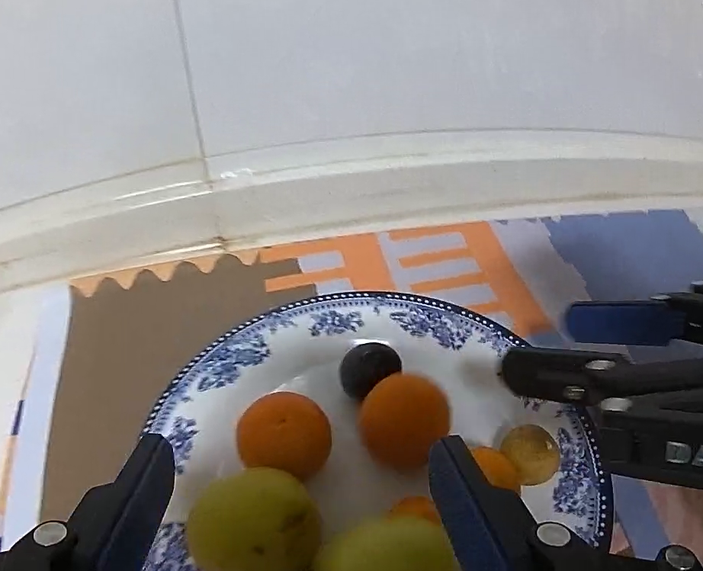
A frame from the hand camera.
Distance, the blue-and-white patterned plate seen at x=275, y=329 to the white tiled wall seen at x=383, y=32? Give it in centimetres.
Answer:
19.6 cm
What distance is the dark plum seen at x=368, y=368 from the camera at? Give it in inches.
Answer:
8.5 in
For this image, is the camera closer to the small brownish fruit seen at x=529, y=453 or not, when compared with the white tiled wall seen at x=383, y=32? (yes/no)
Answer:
yes
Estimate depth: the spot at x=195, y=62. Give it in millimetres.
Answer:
250 mm
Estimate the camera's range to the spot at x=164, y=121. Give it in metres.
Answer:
0.269 m
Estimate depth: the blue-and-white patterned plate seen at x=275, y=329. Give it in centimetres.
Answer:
24.7 cm
